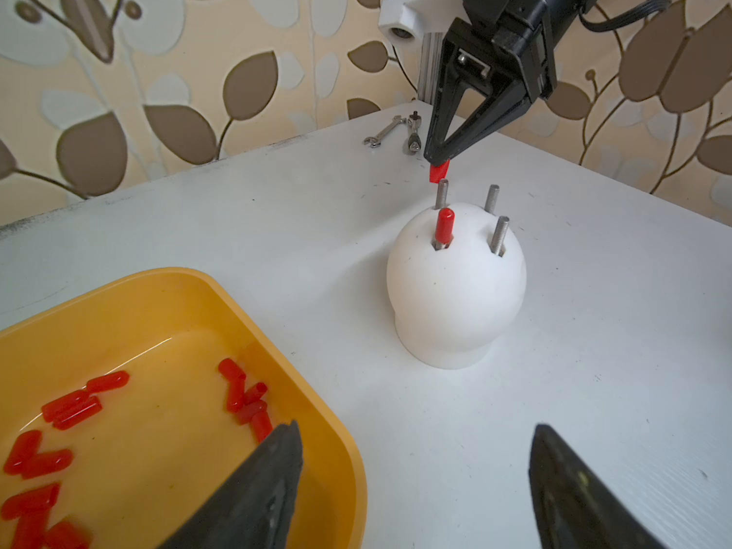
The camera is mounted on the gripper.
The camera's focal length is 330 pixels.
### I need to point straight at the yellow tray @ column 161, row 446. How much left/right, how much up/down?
0.173 m left and 0.121 m down to line up with the yellow tray @ column 161, row 446.

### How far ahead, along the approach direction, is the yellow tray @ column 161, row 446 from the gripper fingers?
Something like 0.081 m.

